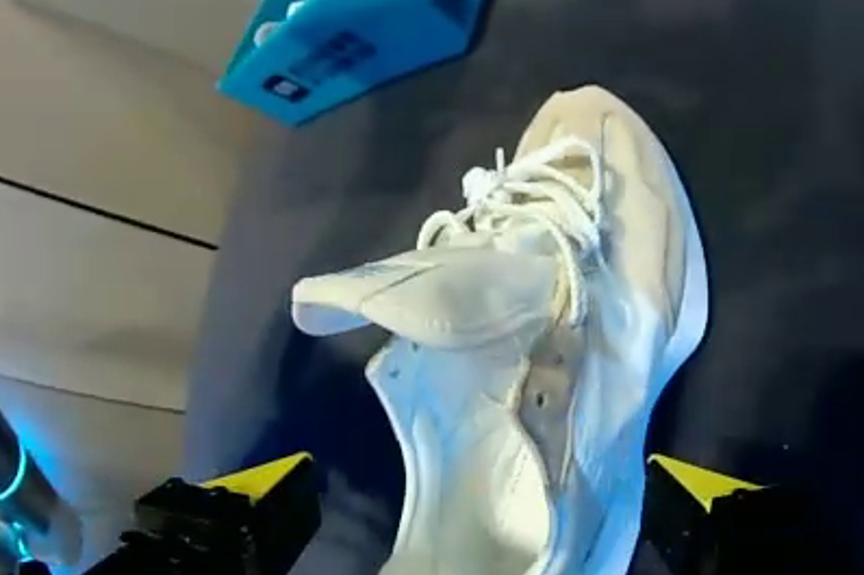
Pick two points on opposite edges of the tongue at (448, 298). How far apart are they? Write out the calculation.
Actual size: about 8.3 cm
Edge pixels: (294, 298), (554, 298)
Size in the image = 554 - 294 = 260 px
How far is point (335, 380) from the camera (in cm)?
40.5
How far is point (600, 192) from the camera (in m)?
0.184
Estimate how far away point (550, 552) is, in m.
0.146
